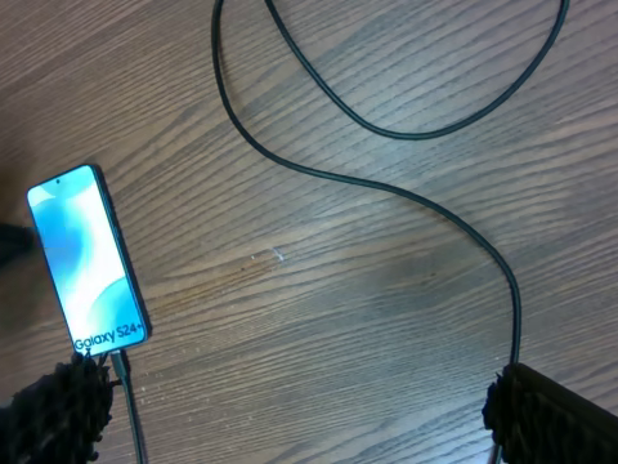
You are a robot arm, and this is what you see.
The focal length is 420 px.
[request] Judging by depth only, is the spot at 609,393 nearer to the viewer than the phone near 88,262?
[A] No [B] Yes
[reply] B
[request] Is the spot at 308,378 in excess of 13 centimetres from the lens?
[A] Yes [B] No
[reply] A
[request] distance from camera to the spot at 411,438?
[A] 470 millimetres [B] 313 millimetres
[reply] B
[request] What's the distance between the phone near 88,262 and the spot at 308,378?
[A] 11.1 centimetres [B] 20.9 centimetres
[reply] B
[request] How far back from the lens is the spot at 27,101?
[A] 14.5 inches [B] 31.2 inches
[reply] A
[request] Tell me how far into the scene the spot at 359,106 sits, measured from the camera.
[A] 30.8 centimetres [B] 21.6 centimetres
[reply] A
